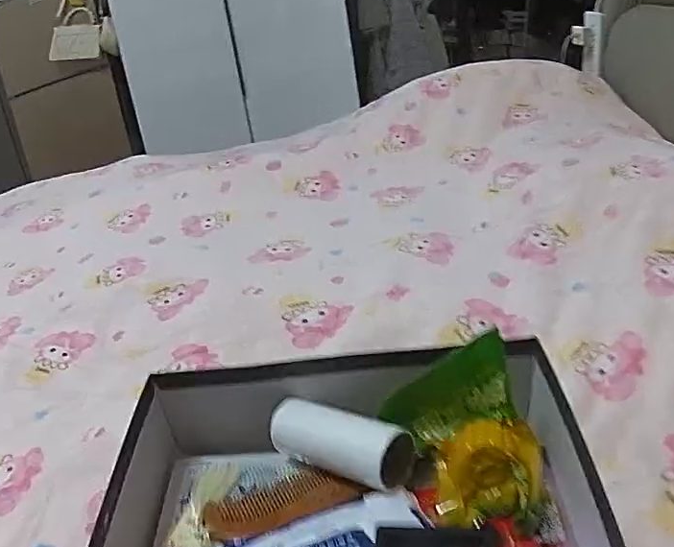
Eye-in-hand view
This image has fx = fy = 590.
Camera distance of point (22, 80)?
approx. 197.2 cm

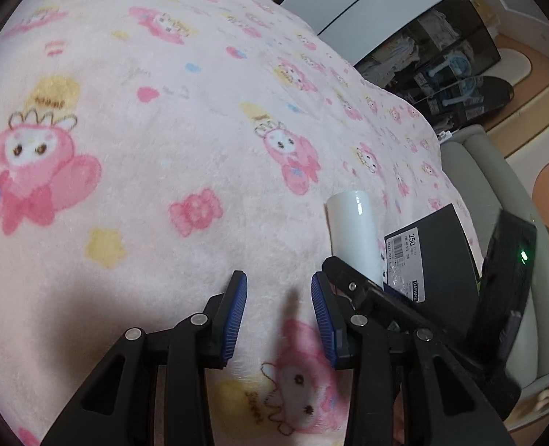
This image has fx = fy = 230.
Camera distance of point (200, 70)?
approx. 16.5 cm

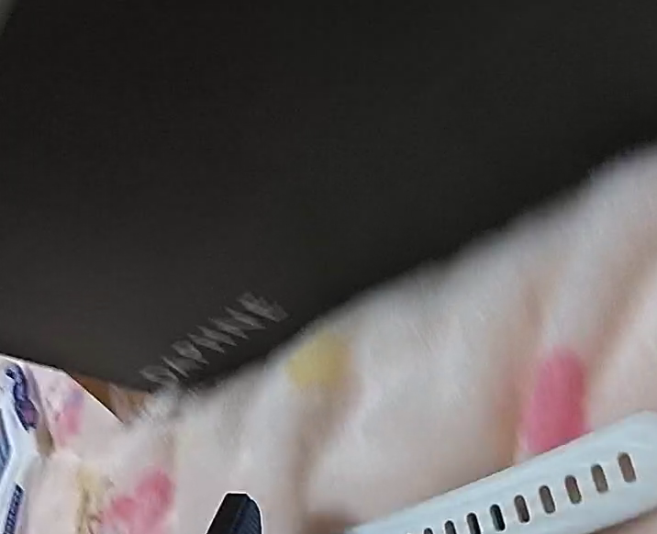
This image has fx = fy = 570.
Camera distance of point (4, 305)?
approx. 14.6 cm

